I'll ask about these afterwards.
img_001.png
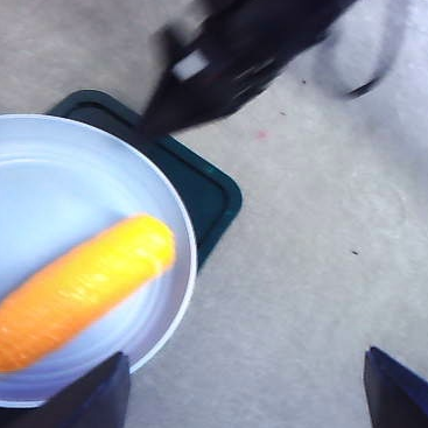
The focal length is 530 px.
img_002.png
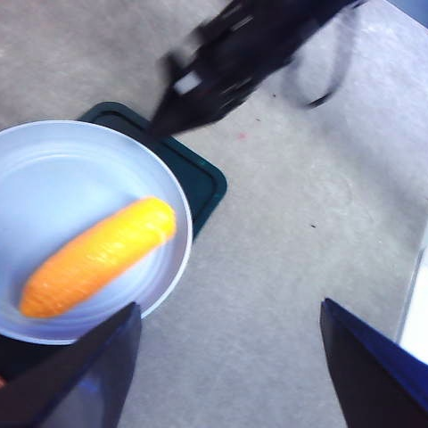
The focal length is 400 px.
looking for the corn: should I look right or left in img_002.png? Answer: left
